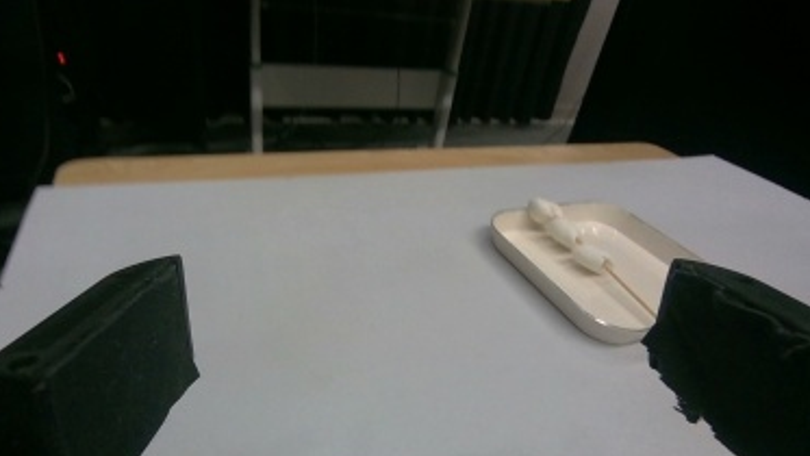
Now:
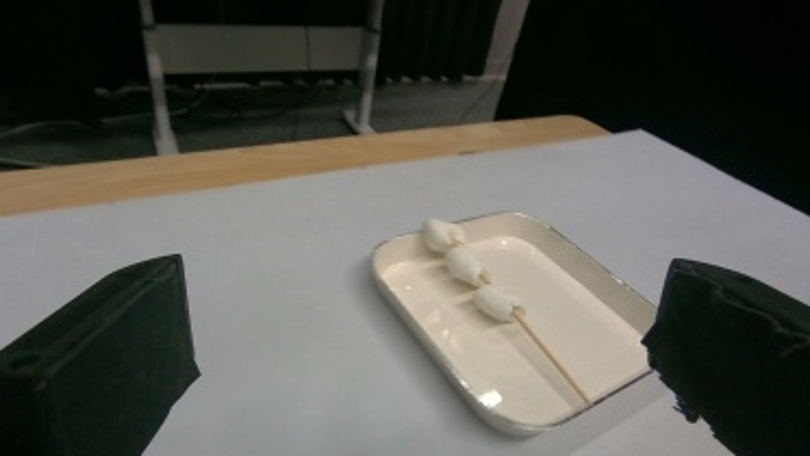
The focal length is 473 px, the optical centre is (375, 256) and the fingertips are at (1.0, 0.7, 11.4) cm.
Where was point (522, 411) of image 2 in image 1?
[617, 324]
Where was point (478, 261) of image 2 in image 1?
[575, 230]
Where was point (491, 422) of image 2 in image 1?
[594, 332]
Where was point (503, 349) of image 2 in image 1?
[597, 292]
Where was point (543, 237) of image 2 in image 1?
[625, 222]
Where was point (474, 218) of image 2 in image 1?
[568, 203]
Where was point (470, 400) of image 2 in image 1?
[579, 319]
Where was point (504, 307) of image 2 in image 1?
[598, 258]
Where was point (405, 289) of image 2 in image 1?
[520, 246]
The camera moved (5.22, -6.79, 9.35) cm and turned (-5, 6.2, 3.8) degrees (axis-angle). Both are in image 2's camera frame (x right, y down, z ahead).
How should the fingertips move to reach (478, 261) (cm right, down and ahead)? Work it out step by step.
Match in image 1: (575, 230)
Lens distortion: small
With the camera's turn undone = (575, 230) rotated by (5, -6.2, -3.8) degrees = (515, 179)
Parallax in y = 179 - 261 = -82 px
Pixels from centre = 179 - 256 = -77 px
Depth = (focal length × move down - pixels from centre × move ahead) / parallax = (473 × (-6.79) - (-77) × 9.35) / (-82) = (-3211.67 - (-719.95)) / (-82) = -2491.72 / (-82) = 30.4 cm
Right of the camera = (x - centre x) × depth / focal length = (478 - 375) × 30.4 / 473 = 6.6 cm
Down from the camera = (y - centre y) × depth / focal length = (261 - 256) × 30.4 / 473 = 0.3 cm
From the fingertips = (right, down, depth) - fingertips = (6.6, 0.3, 30.4) - (1.0, 0.7, 11.4) = (5.6, -0.4, 19.0) cm
Would closing now pinch that exact spot? no
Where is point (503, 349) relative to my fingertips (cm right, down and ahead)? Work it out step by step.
Match in image 1: (597, 292)
Lens distortion: small
With the camera's turn undone = (597, 292) rotated by (5, -6.2, -3.8) degrees = (538, 238)
Parallax in y = 238 - 349 = -111 px
Pixels from centre = 238 - 256 = -18 px
Depth = (focal length × move down - pixels from centre × move ahead) / parallax = (473 × (-6.79) - (-18) × 9.35) / (-111) = (-3211.67 - (-168.3)) / (-111) = -3043.37 / (-111) = 27.4 cm
Right of the camera = (x - centre x) × depth / focal length = (503 - 375) × 27.4 / 473 = 7.4 cm
Down from the camera = (y - centre y) × depth / focal length = (349 - 256) × 27.4 / 473 = 5.4 cm
From the fingertips = (right, down, depth) - fingertips = (7.4, 5.4, 27.4) - (1.0, 0.7, 11.4) = (6.4, 4.7, 16.0) cm
Would closing now pinch that exact spot? no
